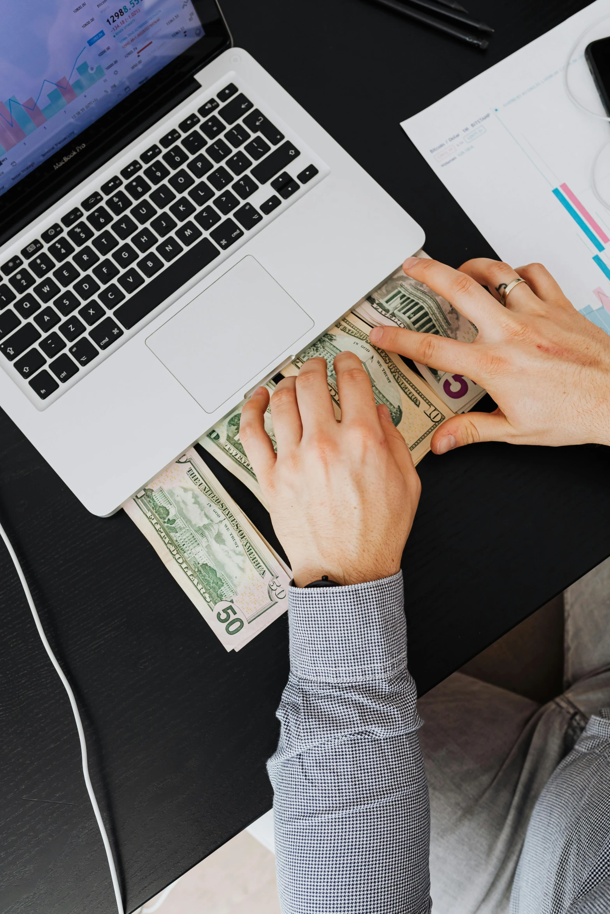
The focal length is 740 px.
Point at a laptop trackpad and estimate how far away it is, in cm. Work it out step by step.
Position in the image: (231, 335)
Edge pixels: (174, 377), (287, 293)
Size in the image = sqrt((287 - 174)**2 + (377 - 293)**2) = 141 px
Real size ~ 10.6 cm
Distance = focal length * real size / size in the image = 740 * 10.6 / 141 = 55.6 cm
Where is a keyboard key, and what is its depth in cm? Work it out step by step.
Position in the image: (166, 282)
Edge pixels: (120, 321), (214, 245)
Size in the image = sqrt((214 - 120)**2 + (321 - 245)**2) = 121 px
Real size ~ 9.1 cm
Distance = focal length * real size / size in the image = 740 * 9.1 / 121 = 55.7 cm
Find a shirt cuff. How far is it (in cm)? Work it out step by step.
Position in the image: (348, 631)
Edge pixels: (290, 641), (405, 622)
Size in the image = sqrt((405 - 290)**2 + (641 - 622)**2) = 117 px
Real size ~ 7.9 cm
Distance = focal length * real size / size in the image = 740 * 7.9 / 117 = 50.0 cm
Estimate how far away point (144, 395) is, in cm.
54.8
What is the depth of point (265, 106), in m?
0.584
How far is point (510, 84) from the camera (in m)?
0.613
